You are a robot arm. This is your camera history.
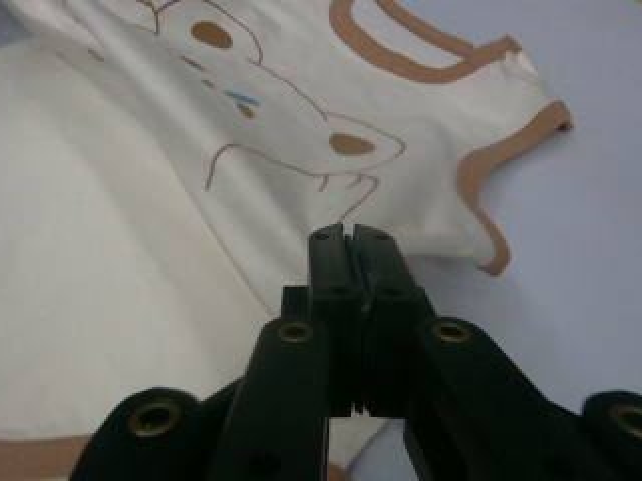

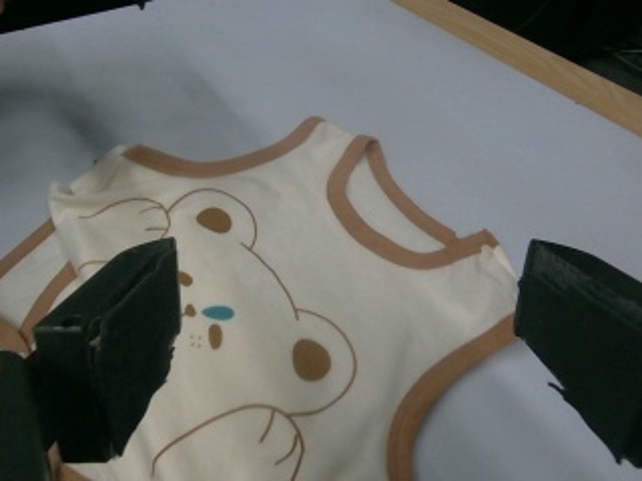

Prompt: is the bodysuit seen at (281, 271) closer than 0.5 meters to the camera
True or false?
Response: True

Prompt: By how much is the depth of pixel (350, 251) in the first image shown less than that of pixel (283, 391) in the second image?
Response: 0.115 meters

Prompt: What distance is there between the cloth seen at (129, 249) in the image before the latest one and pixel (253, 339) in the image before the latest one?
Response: 0.069 meters

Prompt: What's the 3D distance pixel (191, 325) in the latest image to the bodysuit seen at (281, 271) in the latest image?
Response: 0.060 meters

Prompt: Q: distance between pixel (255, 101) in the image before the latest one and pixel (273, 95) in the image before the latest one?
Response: 0.013 meters

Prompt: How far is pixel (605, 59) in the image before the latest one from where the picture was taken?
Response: 0.262 meters

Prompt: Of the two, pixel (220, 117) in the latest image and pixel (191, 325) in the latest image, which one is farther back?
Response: Pixel (220, 117) in the latest image

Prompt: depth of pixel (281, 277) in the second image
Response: 0.255 meters

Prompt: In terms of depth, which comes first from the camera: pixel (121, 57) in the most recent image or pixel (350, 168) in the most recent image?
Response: Pixel (350, 168) in the most recent image

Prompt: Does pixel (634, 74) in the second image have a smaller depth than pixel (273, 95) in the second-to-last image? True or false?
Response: False

